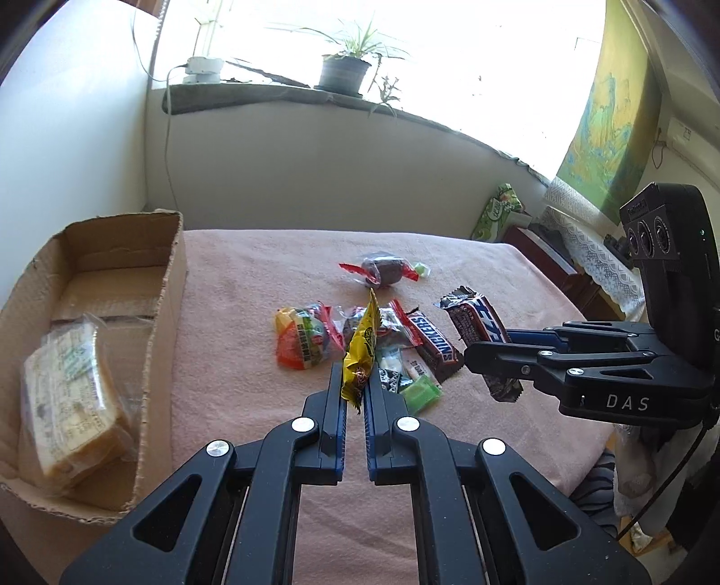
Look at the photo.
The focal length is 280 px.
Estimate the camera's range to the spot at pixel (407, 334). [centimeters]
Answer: 24.0 cm
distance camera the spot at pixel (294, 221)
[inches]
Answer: 30.1 in
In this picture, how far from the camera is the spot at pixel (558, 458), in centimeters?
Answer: 17.5 cm
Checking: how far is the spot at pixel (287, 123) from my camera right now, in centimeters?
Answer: 57.6 cm
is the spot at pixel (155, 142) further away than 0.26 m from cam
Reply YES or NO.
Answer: YES
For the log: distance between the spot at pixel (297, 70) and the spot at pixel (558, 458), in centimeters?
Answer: 153.3 cm
